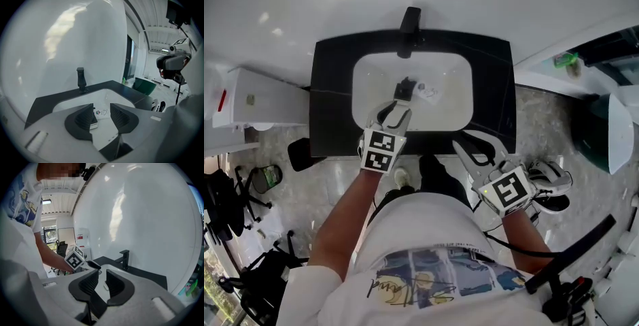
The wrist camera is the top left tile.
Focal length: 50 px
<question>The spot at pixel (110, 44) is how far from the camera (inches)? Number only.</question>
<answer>16.9</answer>
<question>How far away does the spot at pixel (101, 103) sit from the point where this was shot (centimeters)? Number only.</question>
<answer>38.3</answer>
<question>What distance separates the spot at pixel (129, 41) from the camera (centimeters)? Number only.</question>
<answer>102.7</answer>
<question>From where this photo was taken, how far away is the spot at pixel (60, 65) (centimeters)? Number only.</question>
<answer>24.7</answer>
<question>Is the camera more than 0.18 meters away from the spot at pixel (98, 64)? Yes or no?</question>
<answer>Yes.</answer>
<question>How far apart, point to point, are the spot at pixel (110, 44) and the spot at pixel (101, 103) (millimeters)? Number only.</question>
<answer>581</answer>
